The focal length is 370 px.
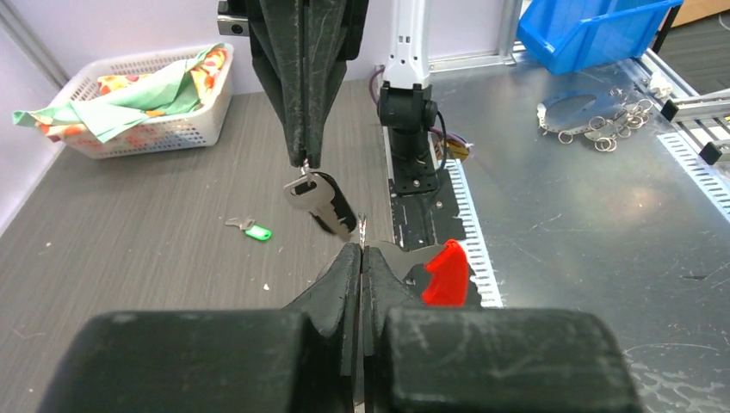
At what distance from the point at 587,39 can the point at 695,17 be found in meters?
2.408

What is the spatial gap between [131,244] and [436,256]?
1.981 ft

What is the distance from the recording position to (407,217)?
58.4 centimetres

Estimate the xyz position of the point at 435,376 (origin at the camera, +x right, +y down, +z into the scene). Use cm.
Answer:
(0.6, 1.4, 3.1)

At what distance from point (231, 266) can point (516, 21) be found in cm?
75.4

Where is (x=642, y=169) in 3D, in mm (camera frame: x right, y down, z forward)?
(443, -62, 587)

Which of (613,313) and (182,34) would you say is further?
(182,34)

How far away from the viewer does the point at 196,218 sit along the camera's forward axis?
2.081 feet

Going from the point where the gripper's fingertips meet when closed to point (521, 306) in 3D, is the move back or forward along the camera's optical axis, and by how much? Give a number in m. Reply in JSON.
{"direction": "forward", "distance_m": 0.345}

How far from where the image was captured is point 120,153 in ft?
2.455

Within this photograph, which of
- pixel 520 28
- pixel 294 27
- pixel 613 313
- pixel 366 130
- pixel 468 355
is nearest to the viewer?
pixel 468 355

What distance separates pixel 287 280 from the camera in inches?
21.17

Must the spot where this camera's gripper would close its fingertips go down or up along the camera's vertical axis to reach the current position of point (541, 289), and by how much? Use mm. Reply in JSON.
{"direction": "down", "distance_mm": 87}

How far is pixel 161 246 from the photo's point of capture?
605 mm

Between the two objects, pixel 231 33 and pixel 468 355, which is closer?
pixel 468 355

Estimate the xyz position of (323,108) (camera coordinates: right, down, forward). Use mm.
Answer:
(-18, -44, 165)

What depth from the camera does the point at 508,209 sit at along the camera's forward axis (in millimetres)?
570

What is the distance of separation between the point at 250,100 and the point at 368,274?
0.826m

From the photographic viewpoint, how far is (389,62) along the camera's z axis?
0.534 m

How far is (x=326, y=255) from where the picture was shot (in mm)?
554

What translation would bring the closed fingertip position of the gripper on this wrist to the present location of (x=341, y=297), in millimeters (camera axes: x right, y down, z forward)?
(-3, 4, -59)

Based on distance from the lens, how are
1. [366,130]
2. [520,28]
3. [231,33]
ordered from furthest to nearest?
[520,28] → [366,130] → [231,33]

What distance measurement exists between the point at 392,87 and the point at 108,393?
559 mm

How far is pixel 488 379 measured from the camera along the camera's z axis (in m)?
0.031

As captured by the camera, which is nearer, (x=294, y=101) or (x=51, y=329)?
(x=294, y=101)

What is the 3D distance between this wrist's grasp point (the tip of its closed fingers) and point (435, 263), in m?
0.051

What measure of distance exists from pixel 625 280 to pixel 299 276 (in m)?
0.437
